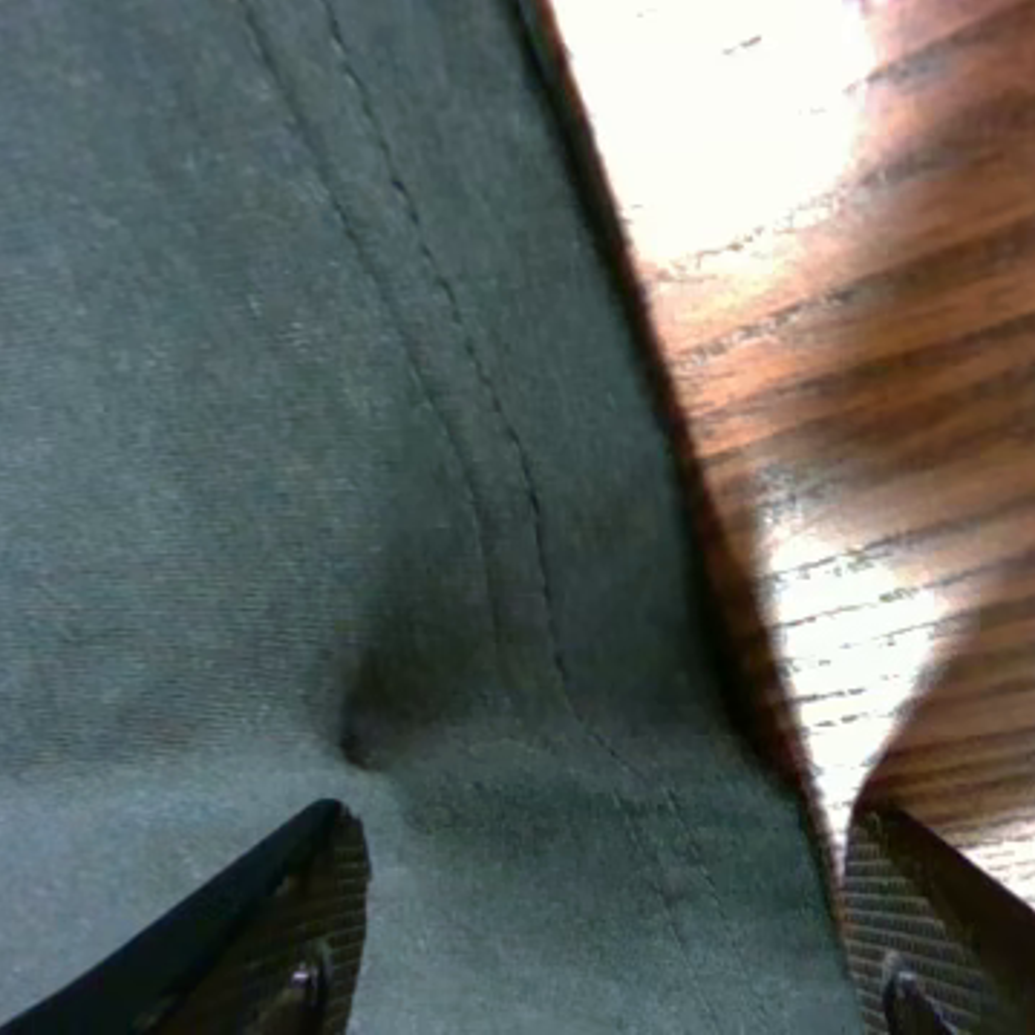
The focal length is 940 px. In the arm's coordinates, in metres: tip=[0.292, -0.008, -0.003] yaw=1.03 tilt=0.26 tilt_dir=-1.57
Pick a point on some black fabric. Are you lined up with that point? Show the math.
Black fabric: at (191, 543)
Going straight down, the gripper lands at: (612, 814)
Gap right in the image ≈ -0.043 m
Gap up in the image ≈ 0.028 m
Image right, in the arm's axes = (cos(yaw), sin(yaw)) = (cos(1.03), sin(1.03)) = (0.515, 0.857)
Image up, in the arm's axes = (-sin(yaw), cos(yaw)) = (-0.857, 0.515)
Move = gap right * image right + gap up * image up = -0.043 * (0.515, 0.857) + 0.028 * (-0.857, 0.515) = (-0.046, -0.022) m
New position = tip + move = (0.292, -0.008) + (-0.046, -0.022) = (0.246, -0.030) m
Distance to move = sqrt((-0.046)^2 + (-0.022)^2) = 0.051 m
Lined up (within 0.02 m)? 0.051 >= 0.02, so no
